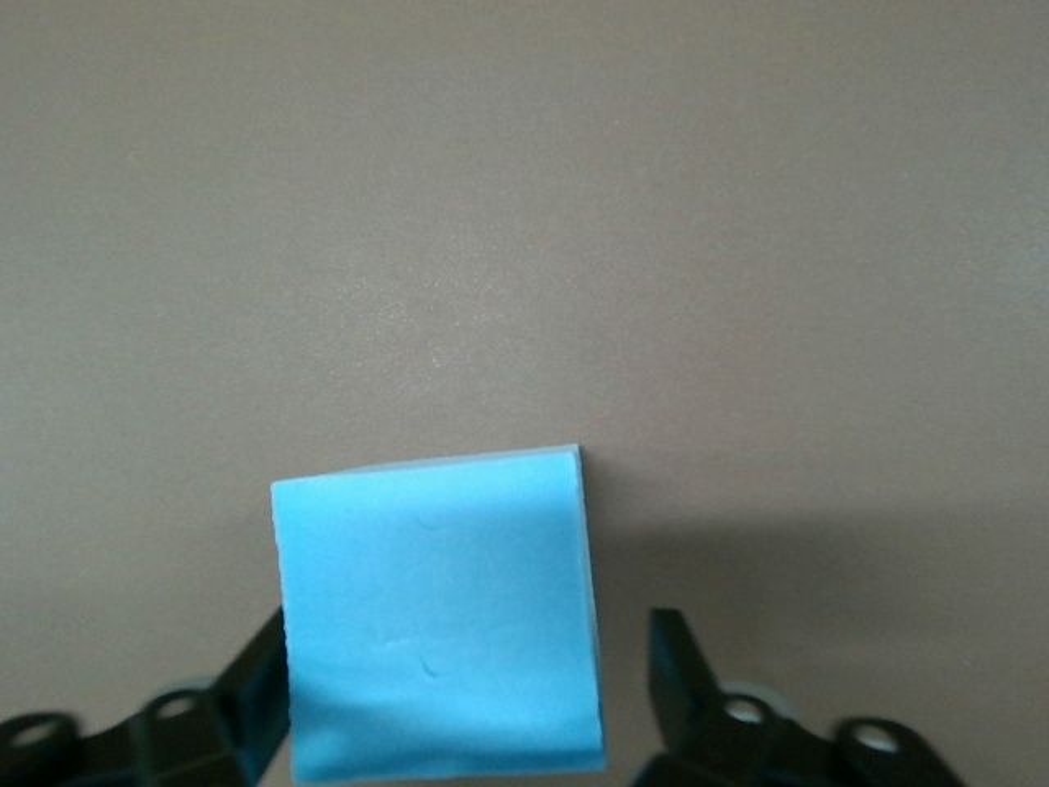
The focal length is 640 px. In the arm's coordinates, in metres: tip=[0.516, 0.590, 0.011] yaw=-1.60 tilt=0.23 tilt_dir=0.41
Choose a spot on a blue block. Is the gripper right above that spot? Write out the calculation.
Blue block: at (443, 622)
Going straight down, the gripper lands at: (486, 627)
Offset right in the picture ≈ 0.000 m
Offset up in the picture ≈ 0.013 m
Picture right, in the arm's axes = (cos(yaw), sin(yaw)) = (cos(-1.60), sin(-1.60)) = (-0.029, -1.000)
Picture up, in the arm's axes = (-sin(yaw), cos(yaw)) = (1.000, -0.029)
Move = offset right * picture right + offset up * picture up = 0.000 * (-0.029, -1.000) + 0.013 * (1.000, -0.029) = (0.013, 0.000) m
Goal = tip + move = (0.516, 0.590) + (0.013, 0.000) = (0.529, 0.590) m
Length of the move = sqrt(0.013^2 + 0.000^2) = 0.013 m
Lined up (within 0.02 m)? 0.013 < 0.02, so yes
